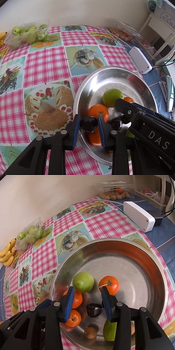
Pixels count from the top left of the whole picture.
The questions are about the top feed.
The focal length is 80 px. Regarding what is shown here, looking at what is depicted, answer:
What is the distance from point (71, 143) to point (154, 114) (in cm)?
13.3

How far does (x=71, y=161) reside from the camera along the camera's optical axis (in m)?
0.110

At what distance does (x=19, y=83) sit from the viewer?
0.507ft

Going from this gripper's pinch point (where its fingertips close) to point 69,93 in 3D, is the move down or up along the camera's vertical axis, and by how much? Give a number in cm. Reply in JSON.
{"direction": "up", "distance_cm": 3.4}

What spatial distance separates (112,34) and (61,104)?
38.1 cm

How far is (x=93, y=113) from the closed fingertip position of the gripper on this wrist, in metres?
0.014

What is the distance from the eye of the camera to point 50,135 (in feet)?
0.415

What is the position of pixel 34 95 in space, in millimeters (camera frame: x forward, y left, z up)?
(152, 115, -15)

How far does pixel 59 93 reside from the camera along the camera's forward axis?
0.168 metres

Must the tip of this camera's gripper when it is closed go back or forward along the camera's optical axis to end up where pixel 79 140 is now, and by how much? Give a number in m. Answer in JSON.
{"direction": "back", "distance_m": 0.018}

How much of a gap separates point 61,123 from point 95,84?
109 mm

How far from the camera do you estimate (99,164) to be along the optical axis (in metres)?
0.114

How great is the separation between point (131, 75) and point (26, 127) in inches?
11.14

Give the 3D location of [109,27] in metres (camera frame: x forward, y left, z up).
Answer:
(0.369, -0.126, 0.347)

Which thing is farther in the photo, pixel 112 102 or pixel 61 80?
pixel 61 80

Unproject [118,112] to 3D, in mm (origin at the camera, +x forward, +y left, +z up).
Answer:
(177, -71, -56)

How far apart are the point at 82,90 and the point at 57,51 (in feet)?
0.519

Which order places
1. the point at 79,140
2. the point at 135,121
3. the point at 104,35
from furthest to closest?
the point at 104,35, the point at 79,140, the point at 135,121

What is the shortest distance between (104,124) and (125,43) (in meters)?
0.362

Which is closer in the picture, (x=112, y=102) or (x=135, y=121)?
(x=135, y=121)

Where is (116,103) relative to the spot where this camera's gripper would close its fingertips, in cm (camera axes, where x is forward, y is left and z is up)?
(-0.6, -4.5, 2.3)

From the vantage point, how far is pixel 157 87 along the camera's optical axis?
262 millimetres

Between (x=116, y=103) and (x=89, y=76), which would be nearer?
(x=116, y=103)

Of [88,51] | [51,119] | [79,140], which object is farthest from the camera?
[88,51]

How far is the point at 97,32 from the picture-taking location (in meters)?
0.333

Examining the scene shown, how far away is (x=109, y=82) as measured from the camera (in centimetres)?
20.4

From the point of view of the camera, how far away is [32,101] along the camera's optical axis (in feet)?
0.480
